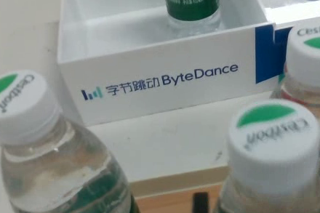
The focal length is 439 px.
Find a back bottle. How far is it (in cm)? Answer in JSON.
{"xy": [54, 185], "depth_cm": 20.0}
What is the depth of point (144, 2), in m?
0.562
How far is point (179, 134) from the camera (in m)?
0.426
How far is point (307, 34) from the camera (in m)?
0.261
